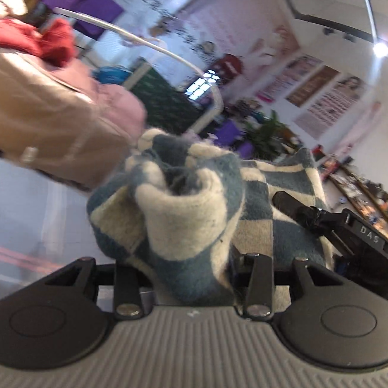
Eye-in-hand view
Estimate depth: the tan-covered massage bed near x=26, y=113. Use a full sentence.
The camera is separated from the tan-covered massage bed near x=26, y=113 by 26.9 inches.

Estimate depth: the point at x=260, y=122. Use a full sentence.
The camera is separated from the point at x=260, y=122 by 122.2 inches.

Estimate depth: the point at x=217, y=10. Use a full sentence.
The camera is separated from the point at x=217, y=10 by 101.2 inches.

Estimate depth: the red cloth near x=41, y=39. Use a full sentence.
The camera is separated from the red cloth near x=41, y=39 by 26.7 inches.

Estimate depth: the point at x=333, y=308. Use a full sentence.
The camera is separated from the point at x=333, y=308 by 2.1 inches.

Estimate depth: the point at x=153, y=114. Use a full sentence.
The camera is separated from the point at x=153, y=114 by 123.6 inches.

